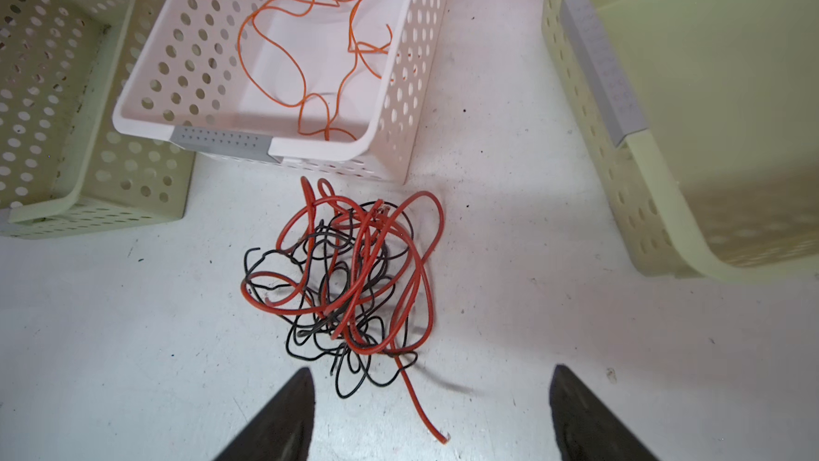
To reach the white basket at (199, 107), does the pale green basket at (746, 18) need to go left or right, judging by the image? left
Direction in the image for moving the pale green basket at (746, 18) to the white basket at (199, 107)? Answer up or down. down
